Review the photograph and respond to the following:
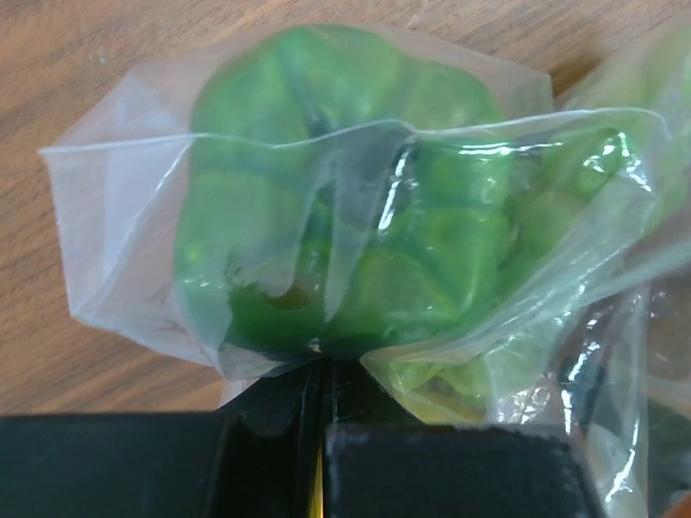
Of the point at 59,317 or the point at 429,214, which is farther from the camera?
the point at 59,317

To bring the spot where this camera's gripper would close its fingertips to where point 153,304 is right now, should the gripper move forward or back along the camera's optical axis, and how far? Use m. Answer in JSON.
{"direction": "forward", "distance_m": 0.027}

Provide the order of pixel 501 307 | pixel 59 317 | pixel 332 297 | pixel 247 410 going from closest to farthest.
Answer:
pixel 247 410 < pixel 332 297 < pixel 501 307 < pixel 59 317

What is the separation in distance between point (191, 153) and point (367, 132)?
62mm

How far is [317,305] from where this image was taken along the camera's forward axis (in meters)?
0.132

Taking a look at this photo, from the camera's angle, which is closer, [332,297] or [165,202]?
[332,297]

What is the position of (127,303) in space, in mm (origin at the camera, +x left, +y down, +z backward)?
(94, 17, -175)

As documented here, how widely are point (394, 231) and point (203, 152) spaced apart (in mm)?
72

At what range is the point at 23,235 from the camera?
0.164m

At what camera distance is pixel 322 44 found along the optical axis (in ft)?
0.443

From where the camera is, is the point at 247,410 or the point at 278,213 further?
the point at 278,213

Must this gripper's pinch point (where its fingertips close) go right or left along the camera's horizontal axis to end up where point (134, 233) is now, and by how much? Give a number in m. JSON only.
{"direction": "left", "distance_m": 0.077}

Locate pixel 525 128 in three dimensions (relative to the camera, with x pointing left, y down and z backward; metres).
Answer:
(-0.061, -0.047, -0.147)

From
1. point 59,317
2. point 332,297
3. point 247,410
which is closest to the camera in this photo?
point 247,410

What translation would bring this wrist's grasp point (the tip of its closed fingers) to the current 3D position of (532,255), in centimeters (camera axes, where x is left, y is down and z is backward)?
(-7.5, -2.7, -0.7)

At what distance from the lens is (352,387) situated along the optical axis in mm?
88

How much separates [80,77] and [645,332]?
0.242m

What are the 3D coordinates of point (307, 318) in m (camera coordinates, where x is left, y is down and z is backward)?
(0.014, 0.017, -0.130)

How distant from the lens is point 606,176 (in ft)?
0.500

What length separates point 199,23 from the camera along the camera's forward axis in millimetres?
134

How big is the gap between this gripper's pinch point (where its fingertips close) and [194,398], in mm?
92

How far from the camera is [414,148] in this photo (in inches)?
5.64

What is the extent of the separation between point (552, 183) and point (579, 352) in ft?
0.239

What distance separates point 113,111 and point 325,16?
0.080 m

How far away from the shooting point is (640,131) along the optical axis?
148 millimetres

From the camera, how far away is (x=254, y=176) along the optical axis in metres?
0.142
